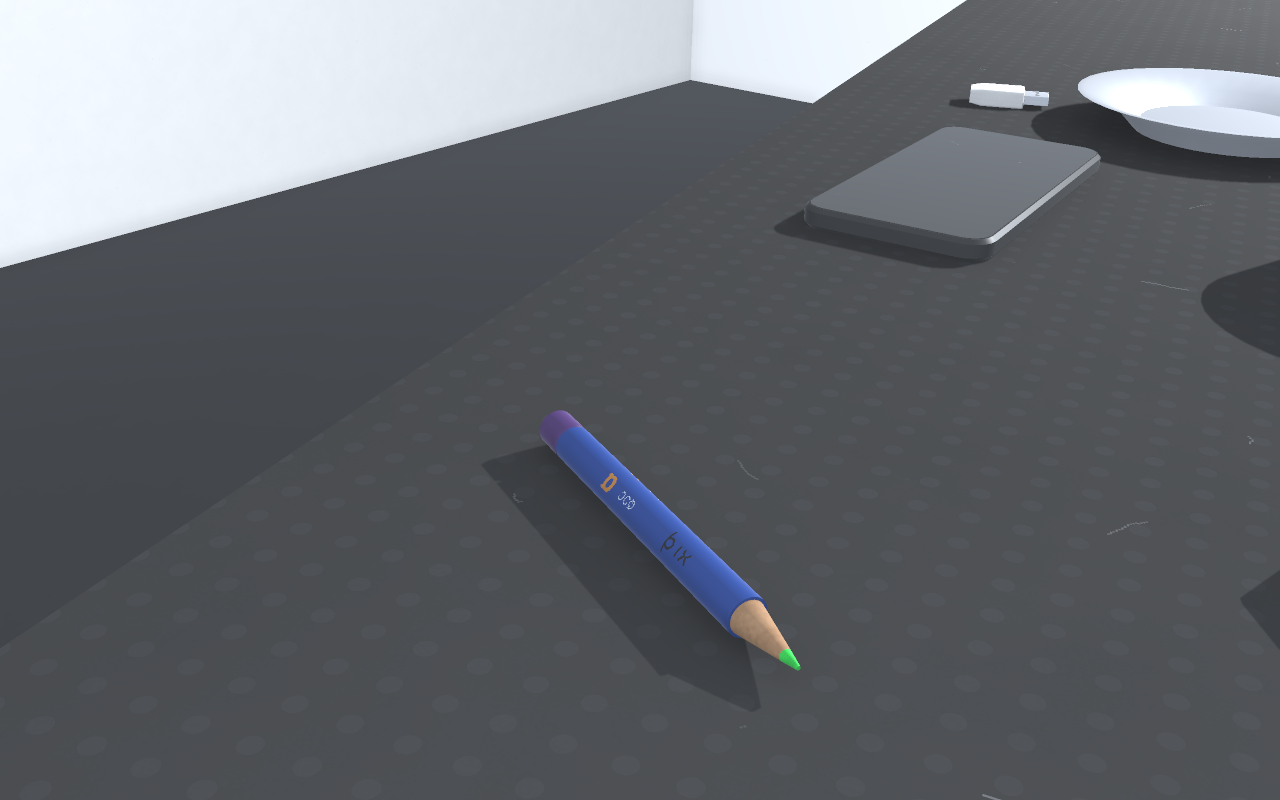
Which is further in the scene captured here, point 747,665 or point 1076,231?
point 1076,231

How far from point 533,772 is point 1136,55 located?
27.63 inches

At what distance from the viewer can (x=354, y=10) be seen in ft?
11.570

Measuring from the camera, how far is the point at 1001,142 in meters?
0.558

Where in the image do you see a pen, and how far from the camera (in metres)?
(666, 537), 0.268 metres

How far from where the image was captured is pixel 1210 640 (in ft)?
0.834

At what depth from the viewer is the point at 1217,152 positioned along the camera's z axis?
58.0 cm

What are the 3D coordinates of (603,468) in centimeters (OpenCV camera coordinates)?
(-0.8, 1.6, 29.2)

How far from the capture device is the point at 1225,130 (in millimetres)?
604

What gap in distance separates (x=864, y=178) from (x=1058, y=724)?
0.310m

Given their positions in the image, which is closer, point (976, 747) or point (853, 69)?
point (976, 747)

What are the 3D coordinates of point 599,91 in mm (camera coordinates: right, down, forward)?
(-140, -1066, 4455)

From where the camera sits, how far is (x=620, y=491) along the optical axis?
0.284 metres

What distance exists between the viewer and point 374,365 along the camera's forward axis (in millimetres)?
2524

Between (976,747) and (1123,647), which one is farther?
(1123,647)

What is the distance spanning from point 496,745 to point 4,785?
8.0 cm

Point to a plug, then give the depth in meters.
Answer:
(1006, 96), 0.647 meters

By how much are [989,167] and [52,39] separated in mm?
2868

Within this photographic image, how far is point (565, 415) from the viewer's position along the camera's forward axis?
0.314 metres
